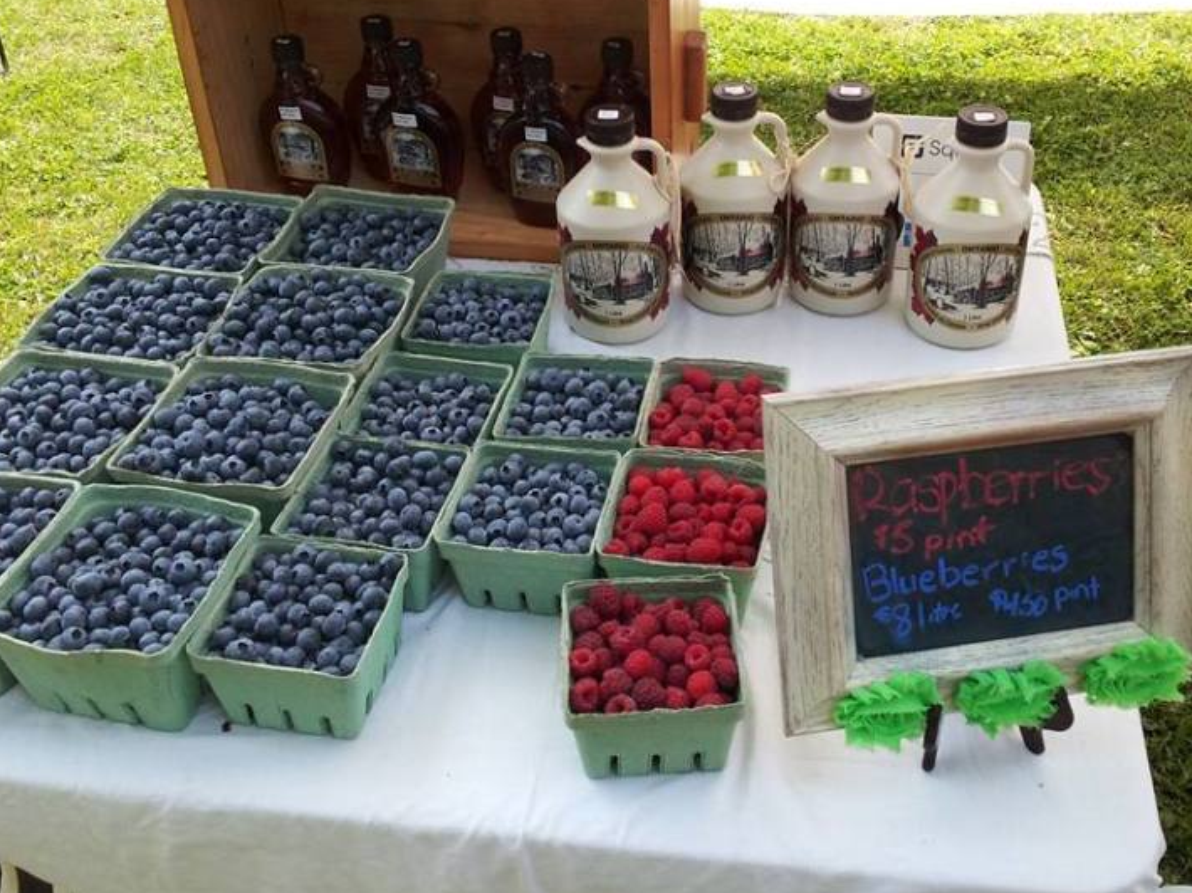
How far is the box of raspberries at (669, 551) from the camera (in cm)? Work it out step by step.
Edges: (603, 509), (761, 554)
True span ≈ 15.0 cm
Span in the image = sqrt((761 - 603)^2 + (554 - 509)^2) = 164 px
Focal length ≈ 1260 px
Distance = focal length * true span / span in the image = 1260 * 15.0 / 164 = 115.2 cm
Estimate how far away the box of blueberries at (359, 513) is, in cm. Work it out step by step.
Edges: (284, 508), (436, 595)
True span ≈ 16.9 cm
Span in the image = sqrt((436 - 284)^2 + (595 - 508)^2) = 175 px
Distance = focal length * true span / span in the image = 1260 * 16.9 / 175 = 121.7 cm
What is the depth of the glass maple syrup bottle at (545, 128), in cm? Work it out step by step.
Edges: (551, 58), (513, 209)
True span ≈ 21.0 cm
Span in the image = sqrt((551 - 513)^2 + (209 - 58)^2) = 156 px
Distance = focal length * true span / span in the image = 1260 * 21.0 / 156 = 169.6 cm
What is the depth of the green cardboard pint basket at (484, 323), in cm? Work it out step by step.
Edges: (412, 312), (548, 328)
True span ≈ 15.7 cm
Span in the image = sqrt((548 - 412)^2 + (328 - 312)^2) = 137 px
Distance = focal length * true span / span in the image = 1260 * 15.7 / 137 = 144.4 cm
